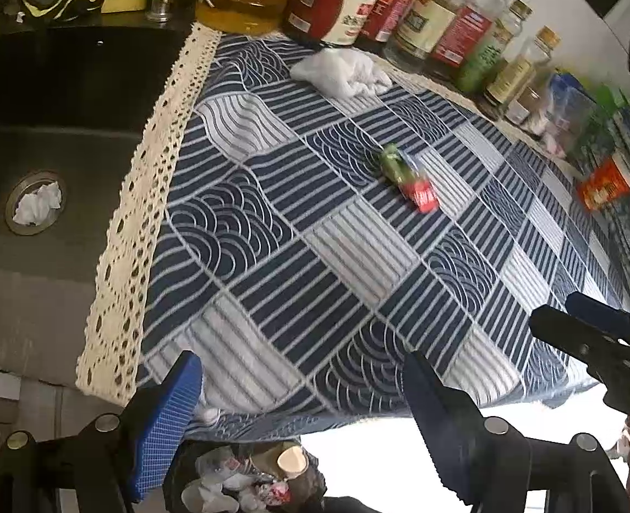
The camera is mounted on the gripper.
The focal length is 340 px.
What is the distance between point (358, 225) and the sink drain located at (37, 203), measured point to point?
43.0 centimetres
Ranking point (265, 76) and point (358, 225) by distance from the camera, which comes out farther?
point (265, 76)
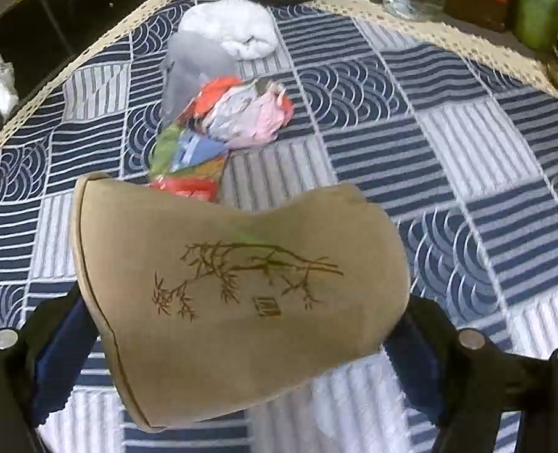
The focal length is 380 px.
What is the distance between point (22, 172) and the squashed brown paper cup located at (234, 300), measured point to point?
29.3 centimetres
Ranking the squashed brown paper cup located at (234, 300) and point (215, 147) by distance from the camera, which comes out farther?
point (215, 147)
